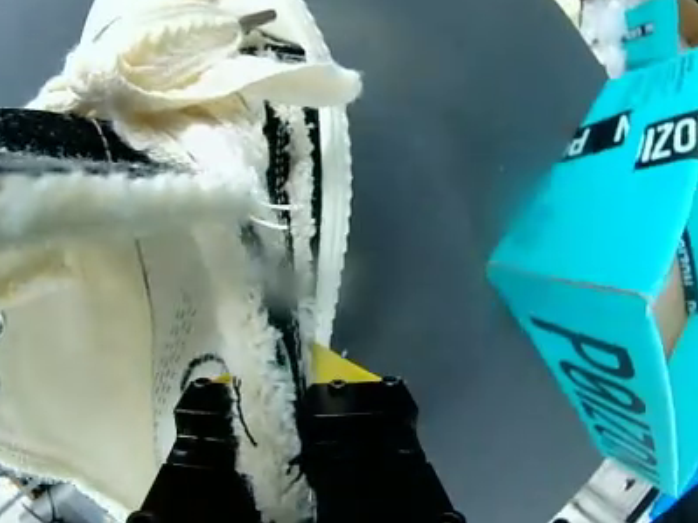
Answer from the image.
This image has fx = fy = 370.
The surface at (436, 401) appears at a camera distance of 0.288 meters.
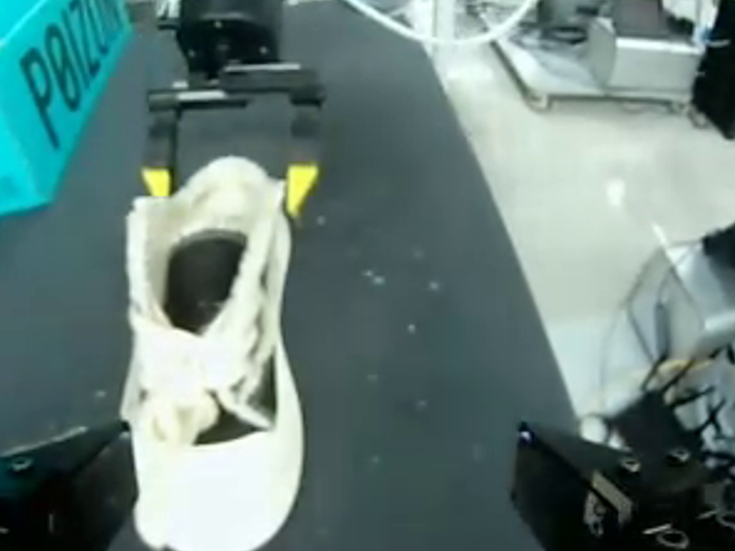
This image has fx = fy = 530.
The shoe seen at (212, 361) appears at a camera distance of 0.230 meters.
